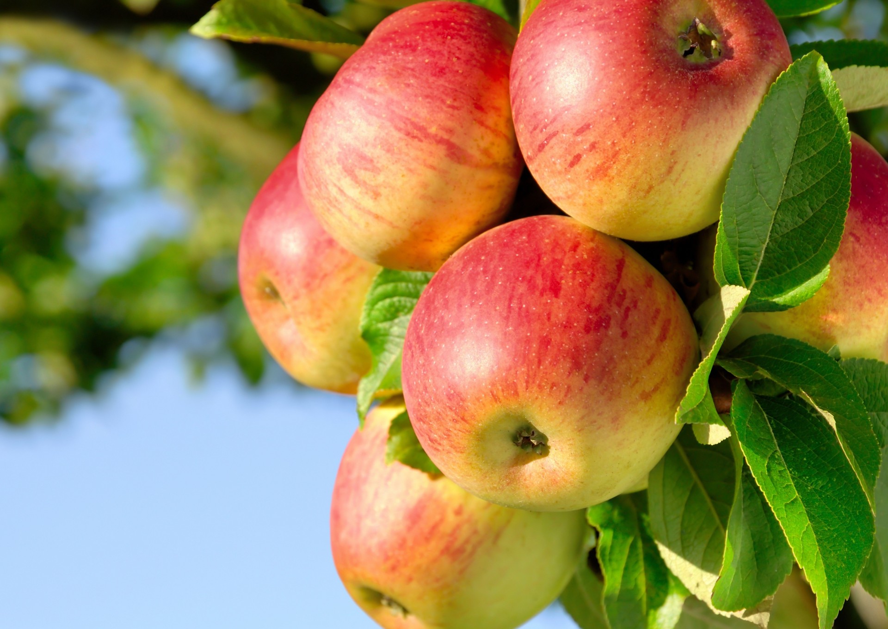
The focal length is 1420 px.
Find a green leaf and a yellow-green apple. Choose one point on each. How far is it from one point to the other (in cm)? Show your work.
Green leaf: at (787, 191), depth ≈ 35.5 cm
Yellow-green apple: at (546, 364), depth ≈ 34.6 cm
Gap in the image plane ≈ 7.5 cm
Depth gap = 35.5 - 34.6 = 0.9 cm
Distance = √(gap in the image plane² + depth gap²) = √(7.5² + 0.9²) = 7.6 cm
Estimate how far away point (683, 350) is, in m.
0.358
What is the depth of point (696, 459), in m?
0.407
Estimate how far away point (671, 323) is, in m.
0.357
